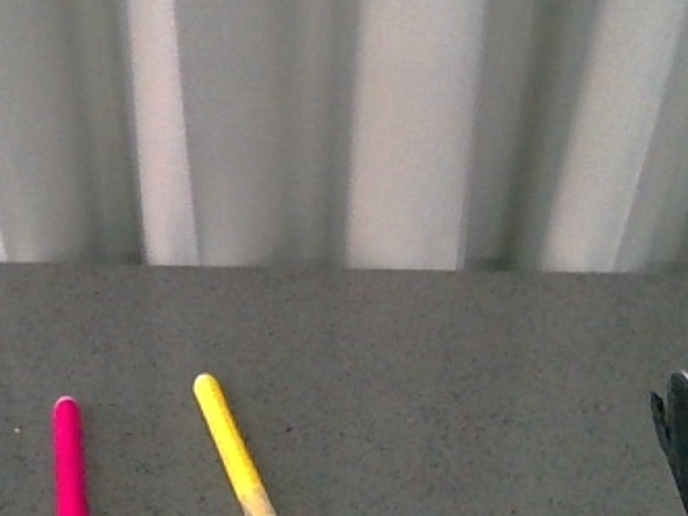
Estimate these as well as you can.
Q1. Report the depth difference of point column 255, row 278 with respect to point column 593, row 417. Reply in plain English.
A1. About 4.2 in further away.

Q2. Quick sanity check: point column 539, row 430 more than 8.5 in out from the camera? Answer yes or no.
A2. yes

Q3. Could you estimate how far point column 444, row 50 is from the camera? Reply in plain English.
A3. Somewhere near 22.4 in.

